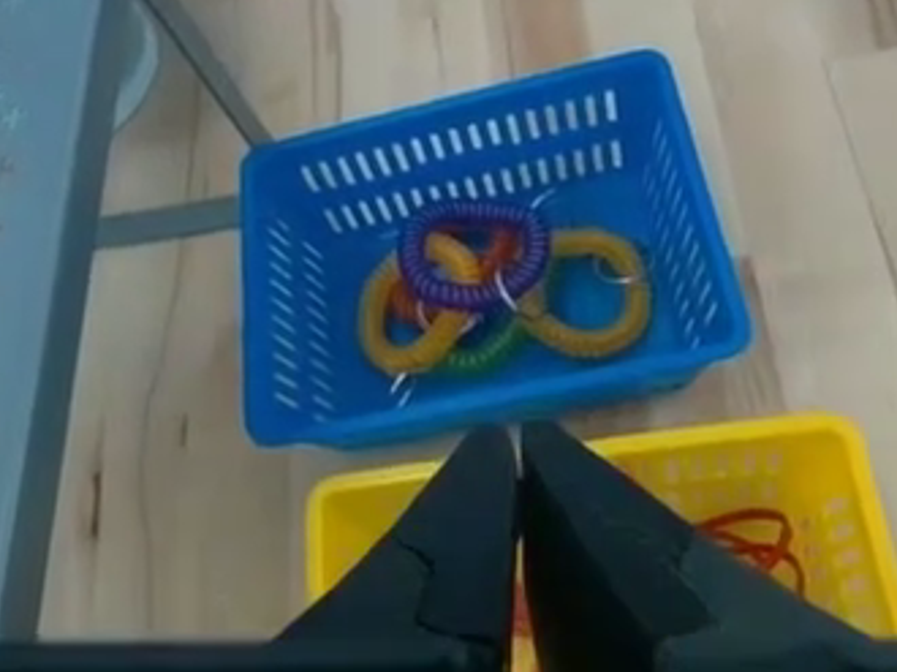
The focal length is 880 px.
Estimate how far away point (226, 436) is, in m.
0.34
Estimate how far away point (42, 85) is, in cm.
21.5
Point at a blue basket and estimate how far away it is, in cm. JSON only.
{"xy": [653, 121], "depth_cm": 30.5}
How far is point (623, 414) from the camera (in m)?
0.30
